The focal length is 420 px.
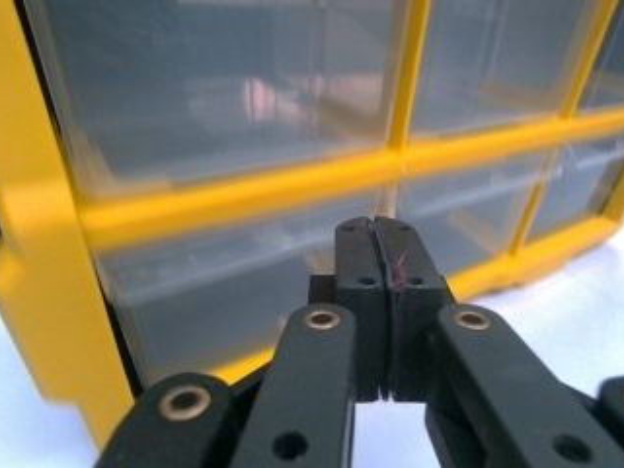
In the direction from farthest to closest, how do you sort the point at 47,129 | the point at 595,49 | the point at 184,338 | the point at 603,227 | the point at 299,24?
the point at 603,227 → the point at 595,49 → the point at 184,338 → the point at 299,24 → the point at 47,129

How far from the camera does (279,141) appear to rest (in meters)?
0.15

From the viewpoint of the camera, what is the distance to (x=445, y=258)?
0.25 m

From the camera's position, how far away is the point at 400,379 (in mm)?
85

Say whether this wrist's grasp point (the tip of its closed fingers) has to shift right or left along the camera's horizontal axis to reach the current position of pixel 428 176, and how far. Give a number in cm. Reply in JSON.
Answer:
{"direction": "right", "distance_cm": 3.7}

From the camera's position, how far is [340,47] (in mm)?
141

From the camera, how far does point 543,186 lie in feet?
0.83

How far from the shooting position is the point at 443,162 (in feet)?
0.61

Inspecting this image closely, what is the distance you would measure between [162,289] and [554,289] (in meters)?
0.27

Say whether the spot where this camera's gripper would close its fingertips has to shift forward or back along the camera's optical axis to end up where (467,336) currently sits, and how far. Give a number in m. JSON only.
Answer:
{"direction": "back", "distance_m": 0.043}

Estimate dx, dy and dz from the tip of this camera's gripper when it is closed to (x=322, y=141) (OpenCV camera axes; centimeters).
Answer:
(-1.1, -4.1, 4.5)

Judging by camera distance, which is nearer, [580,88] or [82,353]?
[82,353]

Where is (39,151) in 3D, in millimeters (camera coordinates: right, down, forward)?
(-66, -20, 104)

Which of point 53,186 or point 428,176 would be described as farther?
point 428,176

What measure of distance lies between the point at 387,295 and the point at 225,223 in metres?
0.08

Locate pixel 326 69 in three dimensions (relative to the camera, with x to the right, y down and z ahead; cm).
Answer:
(0.5, -5.6, 14.3)

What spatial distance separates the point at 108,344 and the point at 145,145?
0.216 ft

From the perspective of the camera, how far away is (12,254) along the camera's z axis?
0.11 metres

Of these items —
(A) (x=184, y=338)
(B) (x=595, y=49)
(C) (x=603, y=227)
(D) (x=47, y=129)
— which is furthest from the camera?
(C) (x=603, y=227)

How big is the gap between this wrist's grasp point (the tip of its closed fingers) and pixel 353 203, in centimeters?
6.5

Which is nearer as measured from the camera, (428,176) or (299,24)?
(299,24)

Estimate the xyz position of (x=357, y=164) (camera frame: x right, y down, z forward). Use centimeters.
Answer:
(1.8, -2.7, 16.6)

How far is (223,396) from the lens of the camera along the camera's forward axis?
0.06 m

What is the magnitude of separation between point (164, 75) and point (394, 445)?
0.586 feet

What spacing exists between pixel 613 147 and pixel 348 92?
20.7cm

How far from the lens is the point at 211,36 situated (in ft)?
0.39

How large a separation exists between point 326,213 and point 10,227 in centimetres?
10.2
